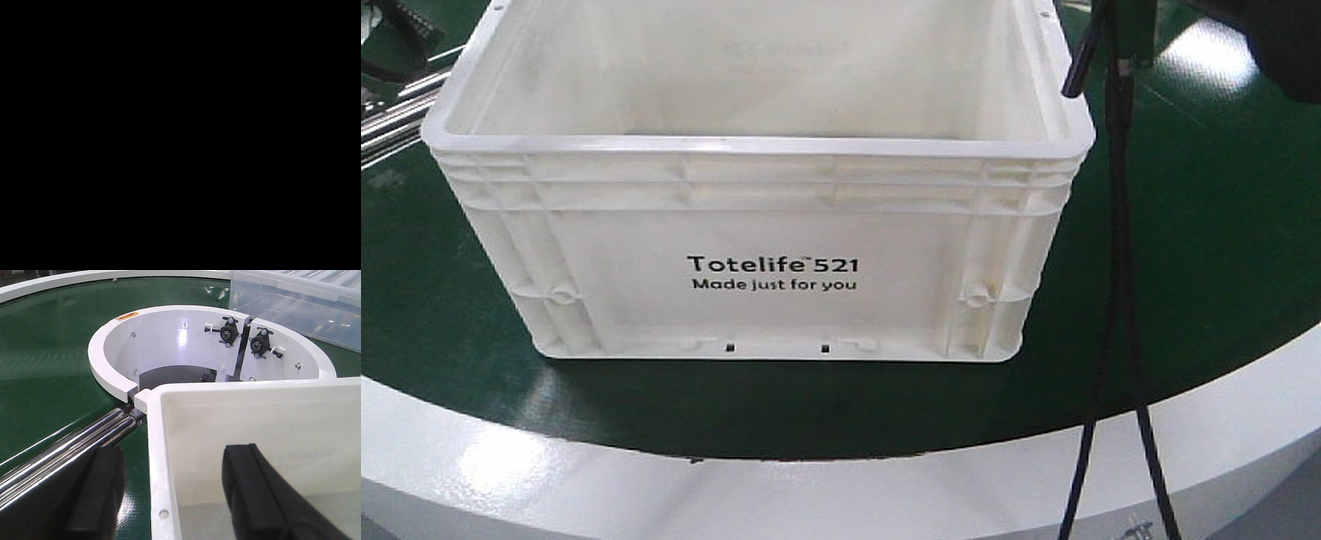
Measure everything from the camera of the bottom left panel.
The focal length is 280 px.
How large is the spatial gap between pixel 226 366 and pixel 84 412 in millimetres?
635

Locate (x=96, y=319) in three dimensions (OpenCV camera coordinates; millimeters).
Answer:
(-274, -265, 999)

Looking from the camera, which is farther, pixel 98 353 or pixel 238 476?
pixel 98 353

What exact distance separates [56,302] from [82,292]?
0.467 ft

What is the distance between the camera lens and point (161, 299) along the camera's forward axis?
118.8 cm

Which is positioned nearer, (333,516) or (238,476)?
(238,476)

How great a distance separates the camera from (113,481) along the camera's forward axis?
0.101 metres

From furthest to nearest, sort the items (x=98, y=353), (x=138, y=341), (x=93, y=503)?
(x=138, y=341) > (x=98, y=353) > (x=93, y=503)

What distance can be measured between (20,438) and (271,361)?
0.753 meters

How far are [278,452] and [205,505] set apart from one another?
14.2 cm

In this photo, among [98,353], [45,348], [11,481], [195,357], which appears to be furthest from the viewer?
[195,357]

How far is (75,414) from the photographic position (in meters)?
0.598

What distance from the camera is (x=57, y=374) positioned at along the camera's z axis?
716 millimetres

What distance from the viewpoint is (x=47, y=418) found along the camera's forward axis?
58.6 centimetres

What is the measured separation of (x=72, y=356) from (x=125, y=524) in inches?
20.70

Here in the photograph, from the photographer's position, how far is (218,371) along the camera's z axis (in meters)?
1.108

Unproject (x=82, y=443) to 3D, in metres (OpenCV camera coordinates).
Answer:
(-0.173, 0.095, 0.538)

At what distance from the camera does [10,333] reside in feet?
2.934

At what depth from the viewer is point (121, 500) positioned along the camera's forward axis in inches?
4.68

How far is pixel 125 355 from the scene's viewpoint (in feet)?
3.147

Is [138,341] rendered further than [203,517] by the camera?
Yes

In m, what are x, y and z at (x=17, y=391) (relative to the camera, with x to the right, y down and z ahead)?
(-0.362, -0.006, 0.655)

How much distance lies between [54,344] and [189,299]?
612mm
